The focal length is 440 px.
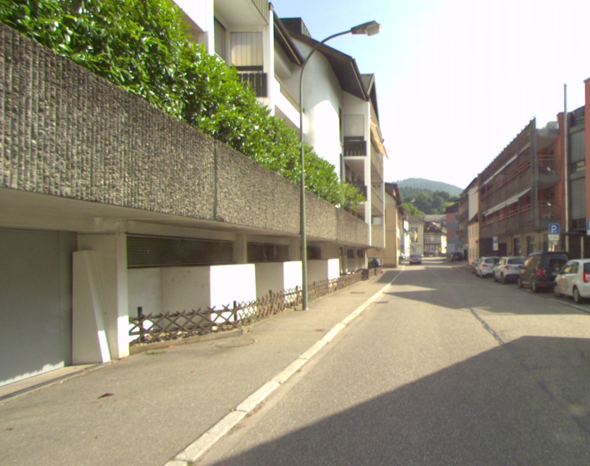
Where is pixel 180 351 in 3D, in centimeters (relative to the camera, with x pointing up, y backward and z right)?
(-210, -855, -184)

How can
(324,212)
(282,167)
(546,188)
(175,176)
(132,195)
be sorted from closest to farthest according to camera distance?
1. (132,195)
2. (175,176)
3. (282,167)
4. (324,212)
5. (546,188)

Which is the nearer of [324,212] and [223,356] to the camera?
[223,356]

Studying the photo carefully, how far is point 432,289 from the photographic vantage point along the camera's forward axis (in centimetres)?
2056

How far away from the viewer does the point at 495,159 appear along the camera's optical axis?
37292 mm

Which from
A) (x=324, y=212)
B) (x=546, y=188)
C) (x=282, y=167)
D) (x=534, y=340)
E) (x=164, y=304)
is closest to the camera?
(x=534, y=340)

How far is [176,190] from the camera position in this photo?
22.5 feet

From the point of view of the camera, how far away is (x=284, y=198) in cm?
1127

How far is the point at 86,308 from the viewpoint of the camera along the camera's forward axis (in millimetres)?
7955

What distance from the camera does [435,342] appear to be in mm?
7887

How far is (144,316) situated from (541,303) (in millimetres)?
12006

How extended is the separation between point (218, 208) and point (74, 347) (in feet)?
9.83

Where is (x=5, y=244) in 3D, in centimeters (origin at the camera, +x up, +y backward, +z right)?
(-19, -720, -358)

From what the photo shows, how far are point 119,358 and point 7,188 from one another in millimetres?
4323

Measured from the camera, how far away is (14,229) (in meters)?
6.82

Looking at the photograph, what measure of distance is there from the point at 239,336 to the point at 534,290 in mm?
13737

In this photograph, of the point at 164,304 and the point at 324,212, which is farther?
the point at 324,212

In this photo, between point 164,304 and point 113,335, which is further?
point 164,304

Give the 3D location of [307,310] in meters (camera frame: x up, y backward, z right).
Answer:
(-2.26, -13.12, 0.49)

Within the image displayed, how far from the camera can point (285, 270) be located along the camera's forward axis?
45.0 ft

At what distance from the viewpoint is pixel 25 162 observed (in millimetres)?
4652

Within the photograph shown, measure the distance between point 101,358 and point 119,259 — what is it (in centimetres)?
156

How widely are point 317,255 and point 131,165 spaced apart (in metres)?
16.2
